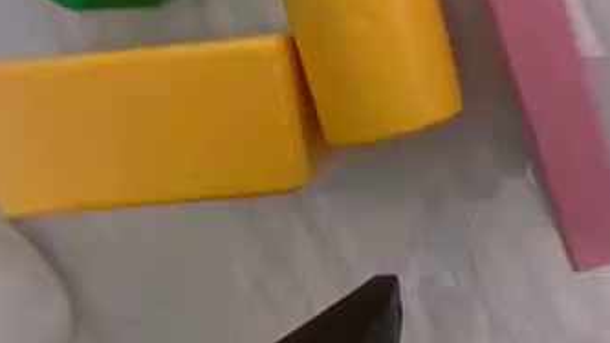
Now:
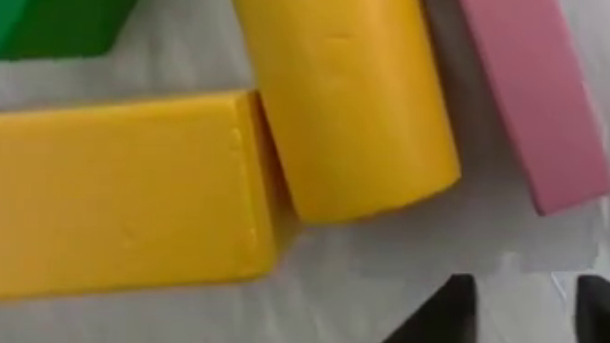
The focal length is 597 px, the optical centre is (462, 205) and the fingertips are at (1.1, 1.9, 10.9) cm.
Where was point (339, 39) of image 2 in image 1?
out of view
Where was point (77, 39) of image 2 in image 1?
out of view
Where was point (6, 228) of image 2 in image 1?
[91, 147]
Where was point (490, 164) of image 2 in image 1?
[487, 96]
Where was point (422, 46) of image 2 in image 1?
out of view
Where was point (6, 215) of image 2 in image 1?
[91, 136]
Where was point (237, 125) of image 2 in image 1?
[277, 64]
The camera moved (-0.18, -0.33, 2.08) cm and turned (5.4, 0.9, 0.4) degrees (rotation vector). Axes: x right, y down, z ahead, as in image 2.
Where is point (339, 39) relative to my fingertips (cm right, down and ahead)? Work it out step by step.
Match in image 1: out of view, so can't triangulate
Estimated depth ~ 9.0 cm
Right of the camera = (x - centre x) * depth / focal length = (339 - 462) * 9.0 / 597 = -1.9 cm
Down from the camera = (y - centre y) * depth / focal length = (39 - 205) * 9.0 / 597 = -2.5 cm
Offset = (right, down, depth) - fingertips = (-1.9, -2.5, 9.0) - (1.1, 1.9, 10.9) = (-3.0, -4.4, -1.9) cm
Would closing now pinch that exact spot? no
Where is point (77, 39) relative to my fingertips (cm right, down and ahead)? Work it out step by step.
Match in image 1: out of view, so can't triangulate
Estimated depth ~ 10.3 cm
Right of the camera = (x - centre x) * depth / focal length = (77 - 462) * 10.3 / 597 = -6.6 cm
Down from the camera = (y - centre y) * depth / focal length = (39 - 205) * 10.3 / 597 = -2.9 cm
Offset = (right, down, depth) - fingertips = (-6.6, -2.9, 10.3) - (1.1, 1.9, 10.9) = (-7.7, -4.8, -0.6) cm
Would closing now pinch that exact spot? no
